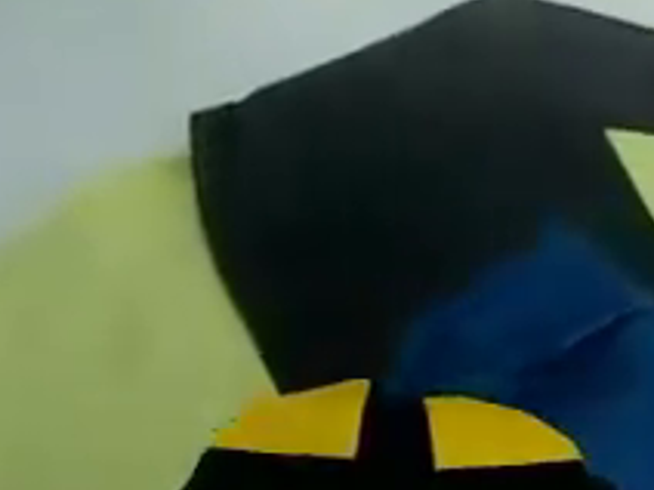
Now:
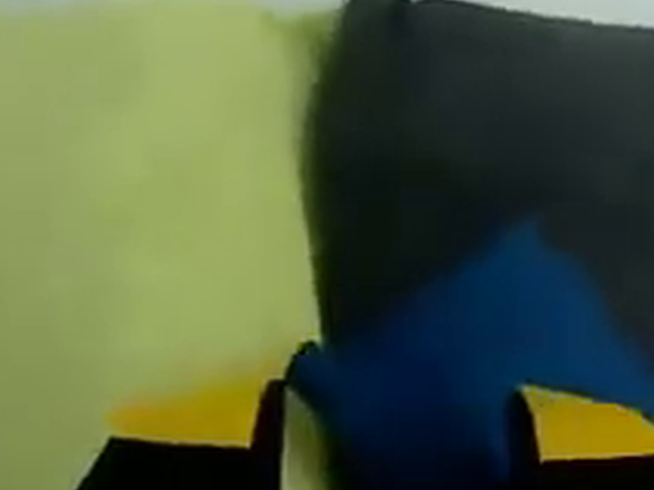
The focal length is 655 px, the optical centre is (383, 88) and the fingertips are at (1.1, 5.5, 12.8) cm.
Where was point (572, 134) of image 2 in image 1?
[412, 132]
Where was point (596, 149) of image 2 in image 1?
[439, 132]
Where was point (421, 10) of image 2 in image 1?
[247, 109]
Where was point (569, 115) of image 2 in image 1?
[403, 119]
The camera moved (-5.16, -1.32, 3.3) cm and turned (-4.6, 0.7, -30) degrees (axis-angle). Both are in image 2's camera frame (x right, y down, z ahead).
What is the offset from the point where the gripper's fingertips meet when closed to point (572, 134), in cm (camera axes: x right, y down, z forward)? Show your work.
Same point in image 1: (412, 132)
Lens distortion: small
Without the rotation = (412, 132) rotated by (4.6, -0.7, 30) degrees = (392, 88)
Shift in x = 392 - 572 = -180 px
Pixels from centre = 392 - 383 = 9 px
Depth = (focal length × move right - pixels from centre × move ahead) / shift = (655 × (-5.16) - 9 × 3.3) / (-180) = (-3379.8 - 29.7) / (-180) = -3409.5 / (-180) = 18.9 cm
Right of the camera ≈ 5.6 cm
Down from the camera ≈ 1.4 cm
Offset = (right, down, depth) - fingertips = (5.6, 1.4, 18.9) - (1.1, 5.5, 12.8) = (4.5, -4.1, 6.1) cm
If I closed now, would that point be between the fingertips? no
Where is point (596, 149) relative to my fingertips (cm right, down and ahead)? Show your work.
Same point in image 1: (439, 132)
Lens distortion: small
Without the rotation = (439, 132) rotated by (4.6, -0.7, 30) degrees = (415, 102)
Shift in x = 415 - 596 = -181 px
Pixels from centre = 415 - 383 = 32 px
Depth = (focal length × move right - pixels from centre × move ahead) / shift = (655 × (-5.16) - 32 × 3.3) / (-181) = (-3379.8 - 105.6) / (-181) = -3485.4 / (-181) = 19.3 cm
Right of the camera ≈ 6.6 cm
Down from the camera ≈ 1.9 cm
Offset = (right, down, depth) - fingertips = (6.6, 1.9, 19.3) - (1.1, 5.5, 12.8) = (5.5, -3.6, 6.5) cm
If I closed now, would that point be between the fingertips? no
